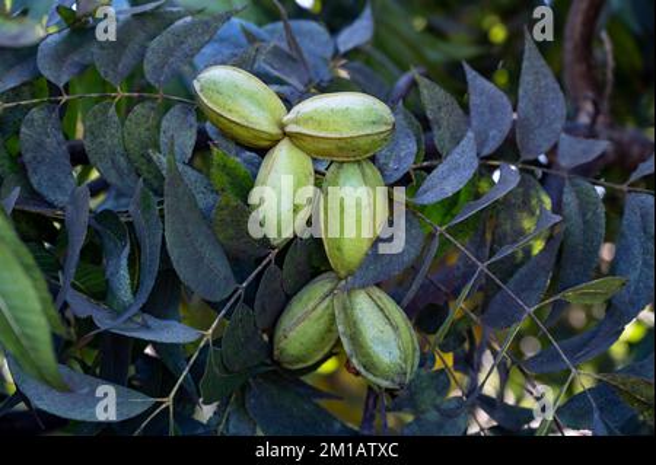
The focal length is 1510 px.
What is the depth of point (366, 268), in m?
0.64
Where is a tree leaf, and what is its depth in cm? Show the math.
Position in the image: (146, 248)
Opposite edges: (136, 314), (142, 182)
Size in pixels = √((142 − 136)² + (314 − 182)²) = 132 px
Real size ≈ 5.5 cm
Distance = focal length × real size ÷ size in pixels = 1510 × 5.5 ÷ 132 = 62.9 cm
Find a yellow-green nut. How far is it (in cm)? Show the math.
Position in the image: (352, 213)
Opposite edges: (343, 277), (359, 162)
Size in pixels = √((359 − 343)² + (277 − 162)²) = 116 px
Real size ≈ 4.8 cm
Distance = focal length × real size ÷ size in pixels = 1510 × 4.8 ÷ 116 = 62.5 cm
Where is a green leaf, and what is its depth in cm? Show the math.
Position in the image: (194, 242)
Opposite edges: (168, 159), (217, 301)
Size in pixels = √((217 − 168)² + (301 − 159)²) = 150 px
Real size ≈ 6.2 cm
Distance = focal length × real size ÷ size in pixels = 1510 × 6.2 ÷ 150 = 62.4 cm
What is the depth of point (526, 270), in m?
0.69
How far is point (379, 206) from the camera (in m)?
0.63
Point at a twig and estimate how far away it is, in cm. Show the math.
Position in the image: (512, 296)
Opposite edges: (416, 210), (594, 403)
Size in pixels = √((594 − 416)² + (403 − 210)²) = 263 px
Real size ≈ 11.7 cm
Distance = focal length × real size ÷ size in pixels = 1510 × 11.7 ÷ 263 = 67.2 cm
